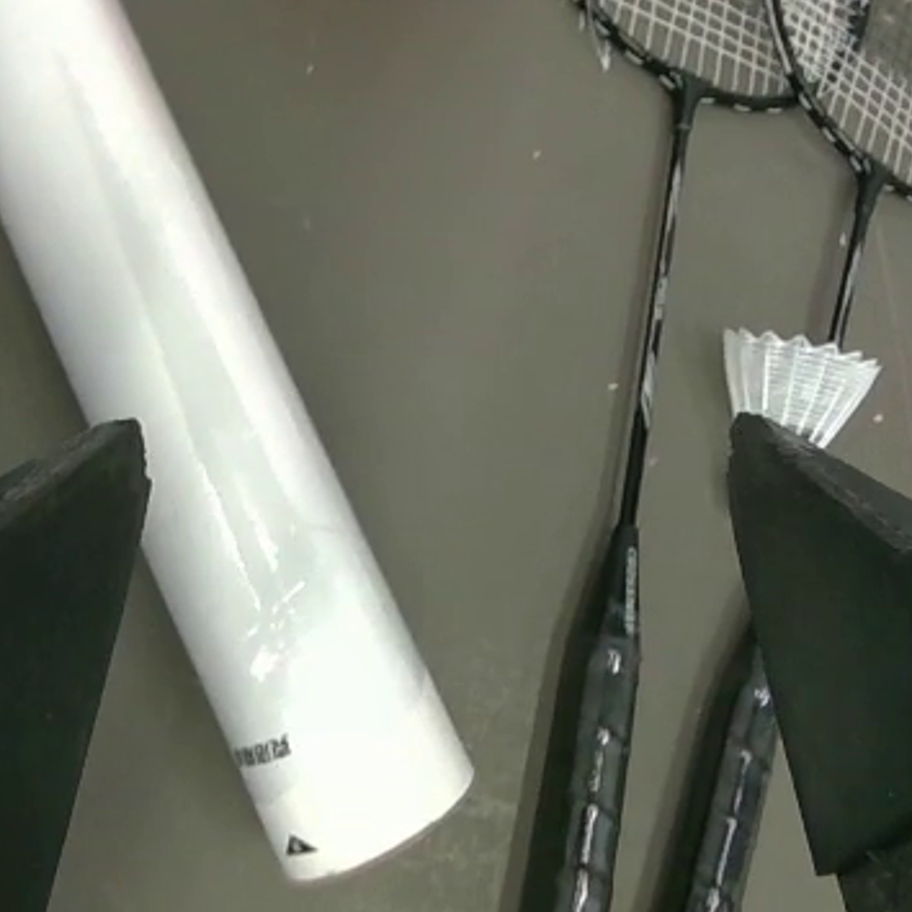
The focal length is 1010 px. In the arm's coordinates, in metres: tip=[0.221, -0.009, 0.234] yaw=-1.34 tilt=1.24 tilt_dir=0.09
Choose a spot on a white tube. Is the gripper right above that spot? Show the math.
White tube: at (346, 750)
Where the gripper would land: (228, 557)
Offset right in the image: about 0.037 m
Offset up in the image: about -0.053 m
Image right, in the arm's axes = (cos(yaw), sin(yaw)) = (cos(-1.34), sin(-1.34)) = (0.229, -0.973)
Image up, in the arm's axes = (-sin(yaw), cos(yaw)) = (0.973, 0.229)
Move = offset right * image right + offset up * image up = 0.037 * (0.229, -0.973) + (-0.053) * (0.973, 0.229) = (-0.043, -0.048) m
New position = tip + move = (0.221, -0.009) + (-0.043, -0.048) = (0.178, -0.057) m
Distance to move = sqrt((-0.043)^2 + (-0.048)^2) = 0.064 m
Lined up (within 0.02 m)? 0.064 >= 0.02, so no
